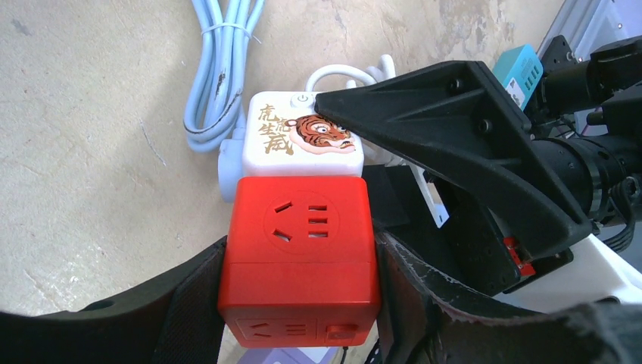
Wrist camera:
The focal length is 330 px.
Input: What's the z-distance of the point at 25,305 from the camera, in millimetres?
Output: around 197 millimetres
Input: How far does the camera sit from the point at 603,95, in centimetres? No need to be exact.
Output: around 39 centimetres
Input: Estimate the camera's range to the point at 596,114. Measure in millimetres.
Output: around 222 millimetres
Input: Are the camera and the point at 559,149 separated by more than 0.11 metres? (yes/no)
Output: yes
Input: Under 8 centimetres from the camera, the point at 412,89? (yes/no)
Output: no
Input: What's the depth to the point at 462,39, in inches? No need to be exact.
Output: around 15 inches
